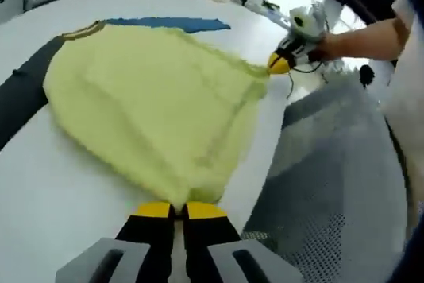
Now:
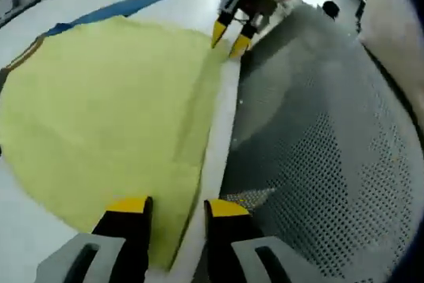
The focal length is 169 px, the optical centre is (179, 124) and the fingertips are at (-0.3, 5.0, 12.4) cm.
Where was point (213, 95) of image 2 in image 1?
[246, 126]
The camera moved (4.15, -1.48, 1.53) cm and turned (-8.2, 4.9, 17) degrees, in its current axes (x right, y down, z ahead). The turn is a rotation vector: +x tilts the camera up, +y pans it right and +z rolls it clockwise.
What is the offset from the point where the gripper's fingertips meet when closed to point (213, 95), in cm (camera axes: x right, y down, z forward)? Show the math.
Same point in image 1: (246, 126)
Lens distortion: too large to triangulate
Depth by eye ≈ 20.9 cm
Right of the camera ≈ 4.4 cm
Down from the camera ≈ -3.6 cm
From the fingertips = (right, down, depth) - fingertips = (4.4, -3.6, 20.9) - (-0.3, 5.0, 12.4) = (4.7, -8.6, 8.5) cm
Would the fingertips close on that exact spot? no
